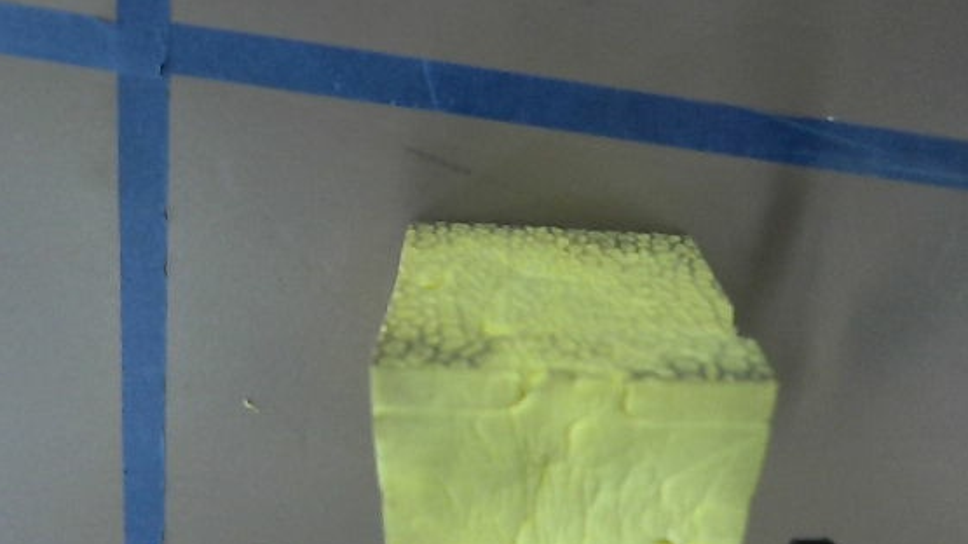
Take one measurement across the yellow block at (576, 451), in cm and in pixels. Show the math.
Real size ≈ 5.8 cm
Endpoints: (375, 451), (766, 451)
Apparent size = 766 - 375 = 391 px
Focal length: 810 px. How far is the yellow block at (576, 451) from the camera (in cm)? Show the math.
Distance = focal length · real size / apparent size = 810 · 5.8 / 391 = 12.0 cm
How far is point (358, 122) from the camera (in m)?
0.161
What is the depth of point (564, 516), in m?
0.123
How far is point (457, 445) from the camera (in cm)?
11.8
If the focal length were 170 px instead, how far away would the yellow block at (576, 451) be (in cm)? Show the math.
Distance = focal length · real size / apparent size = 170 · 5.8 / 391 = 2.5 cm
